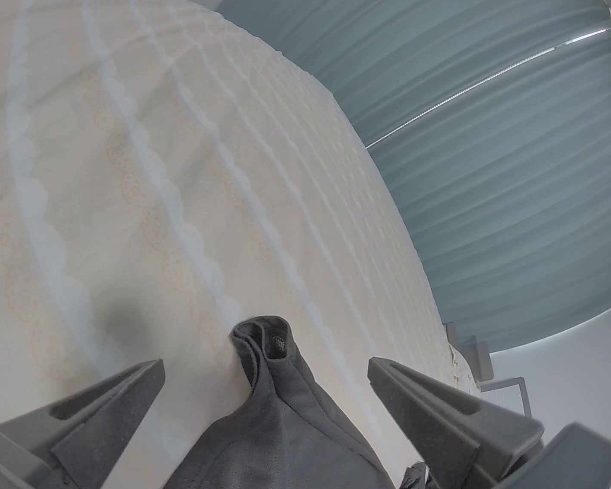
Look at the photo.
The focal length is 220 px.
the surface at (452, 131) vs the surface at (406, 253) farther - the surface at (452, 131)
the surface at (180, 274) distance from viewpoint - 113 mm
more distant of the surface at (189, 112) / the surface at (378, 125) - the surface at (378, 125)
